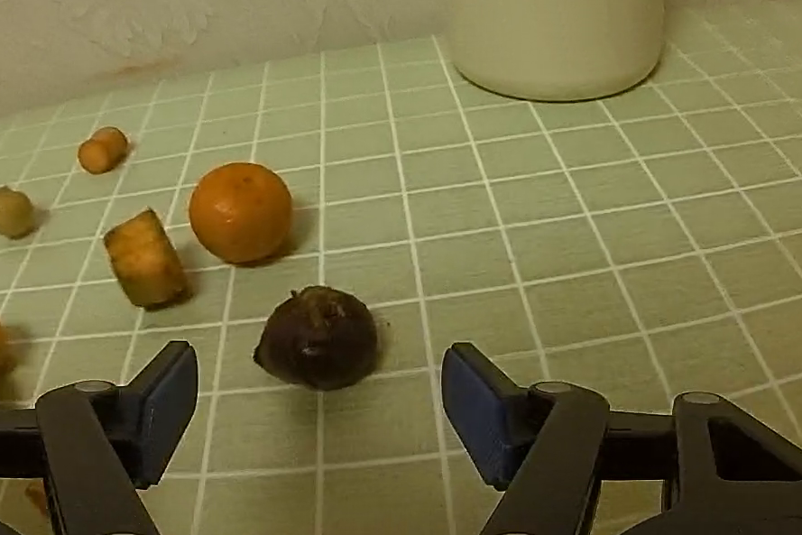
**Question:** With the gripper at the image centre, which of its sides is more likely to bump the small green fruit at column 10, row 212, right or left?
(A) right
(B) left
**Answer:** (B) left

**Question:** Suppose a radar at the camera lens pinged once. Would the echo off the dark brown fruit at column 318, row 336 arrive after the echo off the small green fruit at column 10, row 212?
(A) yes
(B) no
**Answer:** (B) no

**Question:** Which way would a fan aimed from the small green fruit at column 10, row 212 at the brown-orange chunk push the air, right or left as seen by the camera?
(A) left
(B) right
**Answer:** (B) right

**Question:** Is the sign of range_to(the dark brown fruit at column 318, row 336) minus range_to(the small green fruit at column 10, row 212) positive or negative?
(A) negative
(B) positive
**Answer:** (A) negative

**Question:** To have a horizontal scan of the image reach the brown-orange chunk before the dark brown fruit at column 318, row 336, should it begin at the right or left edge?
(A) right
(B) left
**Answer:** (B) left

